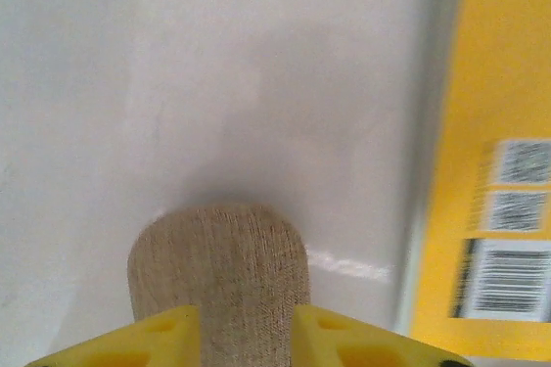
Question: How big is the sideways gap from the hand to the yellow booklet, and which way?
Answer: Right: 86 mm.

Question: How far does the TCP still need to travel forward to reach the level of the yellow booklet?
Answer: 41 mm.

